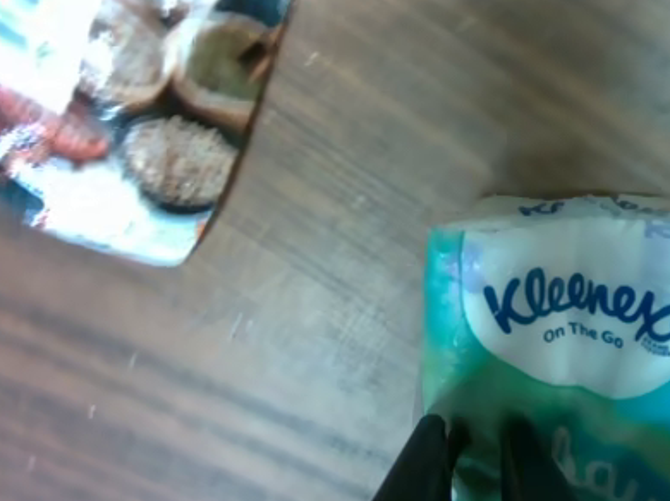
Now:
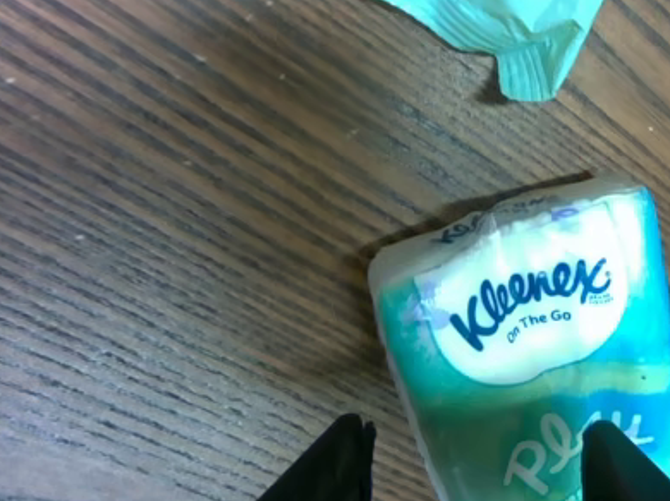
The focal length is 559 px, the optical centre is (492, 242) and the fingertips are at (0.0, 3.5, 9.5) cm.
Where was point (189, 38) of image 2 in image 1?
[458, 3]
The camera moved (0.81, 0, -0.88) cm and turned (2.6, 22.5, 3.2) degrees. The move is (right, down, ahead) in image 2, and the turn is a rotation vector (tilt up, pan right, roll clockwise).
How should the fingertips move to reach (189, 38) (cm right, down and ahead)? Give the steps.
In image 1: (458, 3)
Lens distortion: small
With the camera's turn undone = (458, 3) rotated by (-2.6, -22.5, -3.2) degrees = (208, 16)
Disparity in y = 16 - 38 = -22 px
Pixels from centre = 16 - 242 = -226 px
Depth = (focal length * move down - pixels from centre * move ahead) / disparity = (559 * 0 - (-226) * (-0.88)) / (-22) = (0 - 198.88) / (-22) = -198.88 / (-22) = 9.0 cm
Right of the camera = (x - centre x) * depth / focal length = (189 - 492) * 9.0 / 559 = -4.9 cm
Down from the camera = (y - centre y) * depth / focal length = (38 - 242) * 9.0 / 559 = -3.3 cm
Offset = (right, down, depth) - fingertips = (-4.9, -3.3, 9.0) - (0.0, 3.5, 9.5) = (-4.9, -6.8, -0.5) cm
Between the fingers? no
